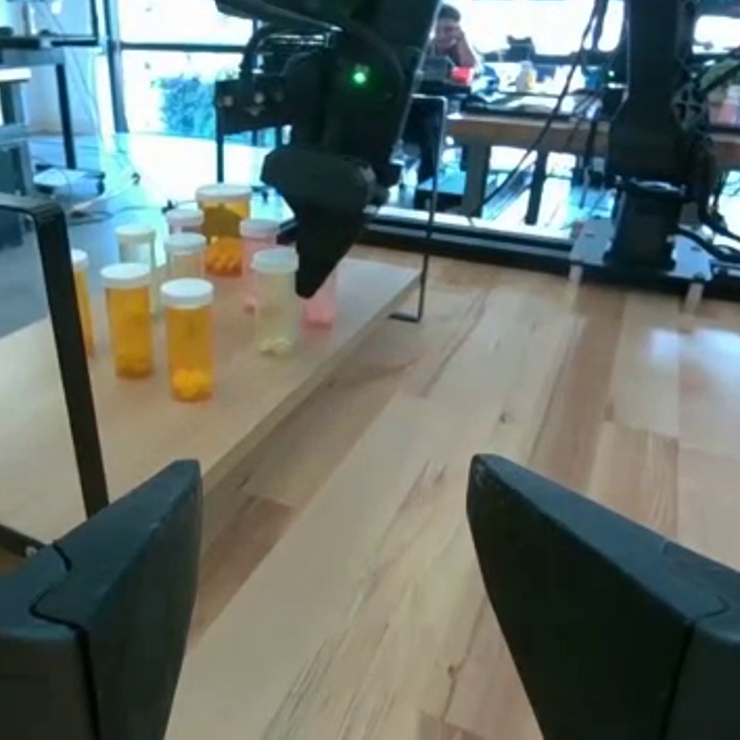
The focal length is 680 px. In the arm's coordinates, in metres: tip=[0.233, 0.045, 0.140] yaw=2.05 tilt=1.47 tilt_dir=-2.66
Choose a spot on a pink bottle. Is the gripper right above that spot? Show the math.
Pink bottle: at (320, 304)
Spot straight below the gripper: below the picture
Offset right in the picture ≈ 0.026 m
Offset up in the picture ≈ 0.361 m
Picture right, in the arm's axes = (cos(yaw), sin(yaw)) = (cos(2.05), sin(2.05)) = (-0.461, 0.887)
Picture up, in the arm's axes = (-sin(yaw), cos(yaw)) = (-0.887, -0.461)
Move = offset right × picture right + offset up × picture up = 0.026 × (-0.461, 0.887) + 0.361 × (-0.887, -0.461) = (-0.332, -0.143) m
Target = tip + move = (0.233, 0.045) + (-0.332, -0.143) = (-0.099, -0.098) m
Distance to move = √((-0.332)² + (-0.143)²) = 0.361 m
Lined up (within 0.02 m)? 0.361 ≥ 0.02, so no
